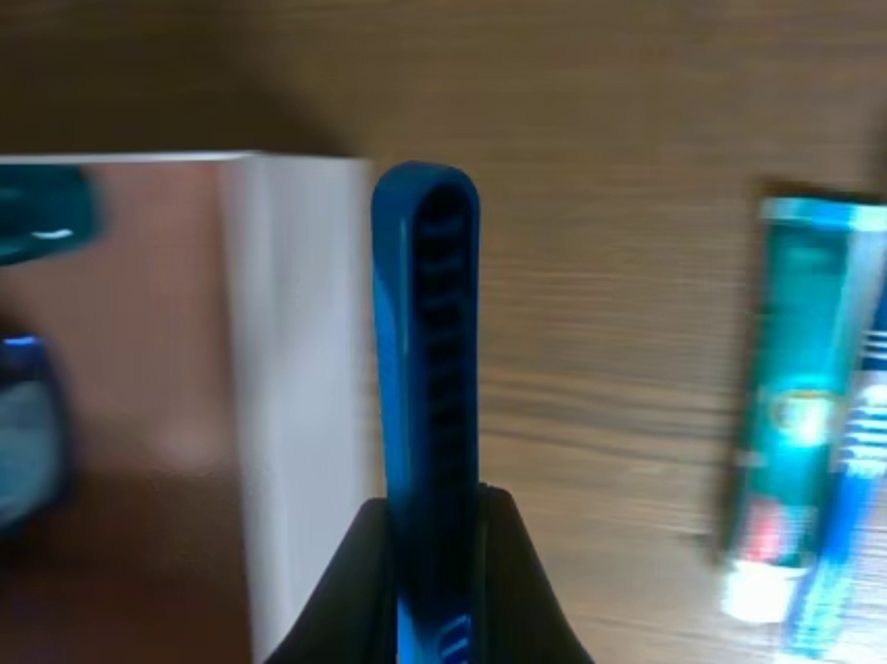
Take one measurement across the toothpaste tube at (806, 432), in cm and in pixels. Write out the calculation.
Real size ≈ 14.0 cm
Edges: (788, 606), (831, 201)
Size in pixels = √((831 − 788)² + (606 − 201)²) = 407 px
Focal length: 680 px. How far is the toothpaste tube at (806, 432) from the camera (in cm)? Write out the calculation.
Depth = focal length × real size / size in pixels = 680 × 14.0 / 407 = 23.4 cm
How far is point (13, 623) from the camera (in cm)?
28.7
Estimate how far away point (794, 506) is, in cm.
22.3
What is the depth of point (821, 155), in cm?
22.1
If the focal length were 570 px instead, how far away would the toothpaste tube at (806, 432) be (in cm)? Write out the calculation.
Depth = focal length × real size / size in pixels = 570 × 14.0 / 407 = 19.6 cm
